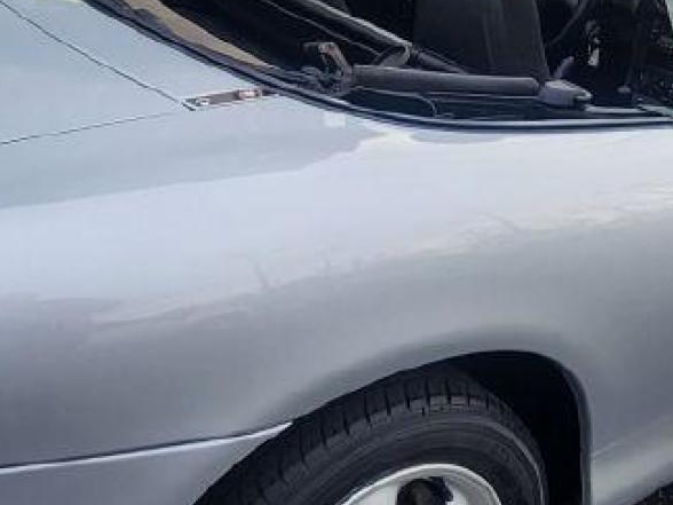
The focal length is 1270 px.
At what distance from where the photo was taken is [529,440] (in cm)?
208

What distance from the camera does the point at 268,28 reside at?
8.85 ft

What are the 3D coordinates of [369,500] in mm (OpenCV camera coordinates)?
(49, 376, 1904)

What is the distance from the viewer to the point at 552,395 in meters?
2.19

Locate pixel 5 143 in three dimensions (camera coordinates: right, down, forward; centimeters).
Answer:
(-45, -15, 173)

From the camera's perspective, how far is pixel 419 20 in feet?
8.22

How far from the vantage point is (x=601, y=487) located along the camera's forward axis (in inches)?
89.3

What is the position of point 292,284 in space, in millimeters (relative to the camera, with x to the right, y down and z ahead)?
(-59, 43, 1677)

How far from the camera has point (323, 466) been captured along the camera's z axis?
1.76 m

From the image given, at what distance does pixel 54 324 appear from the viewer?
1.51 metres

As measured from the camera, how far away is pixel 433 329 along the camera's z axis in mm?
1832

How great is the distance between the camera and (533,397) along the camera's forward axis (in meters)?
2.21
